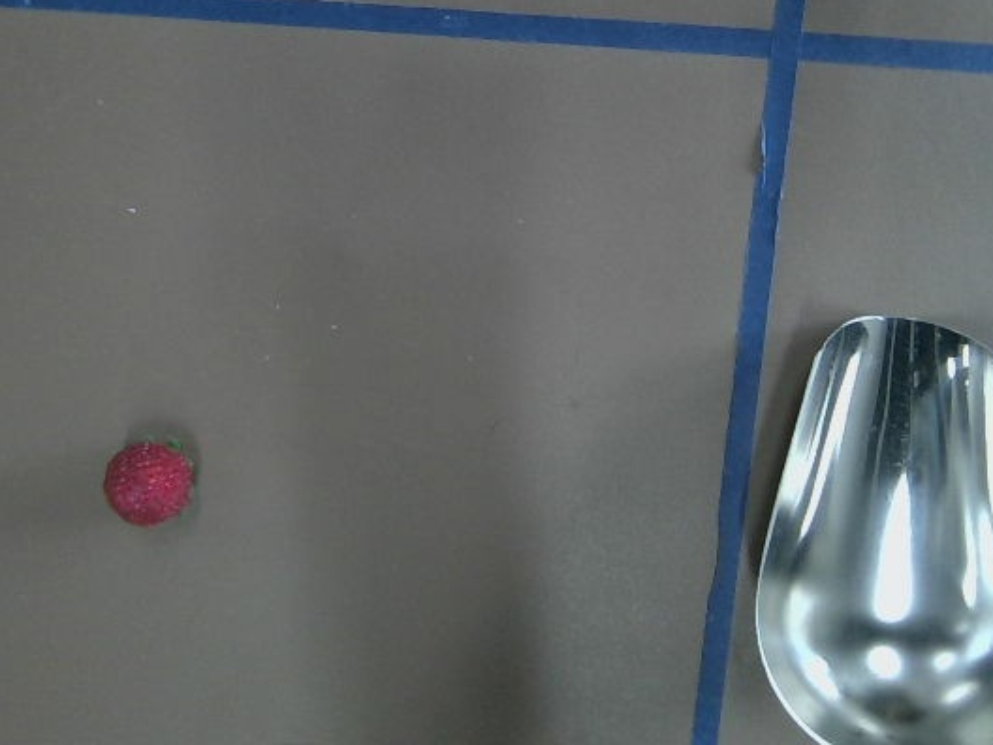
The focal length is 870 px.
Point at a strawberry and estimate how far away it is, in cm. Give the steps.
Pixel: (149, 482)
Endpoints: (150, 437), (150, 527)
Span in the image = 527 - 437 = 90 px
Physical span ≈ 3.5 cm
Distance from the camera = focal length × physical span / span in the image = 870 × 3.5 / 90 = 33.8 cm
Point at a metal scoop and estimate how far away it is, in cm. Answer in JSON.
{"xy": [903, 537], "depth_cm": 31.7}
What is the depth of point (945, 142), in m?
0.316
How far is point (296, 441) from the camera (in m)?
0.347
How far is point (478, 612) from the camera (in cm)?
34.7
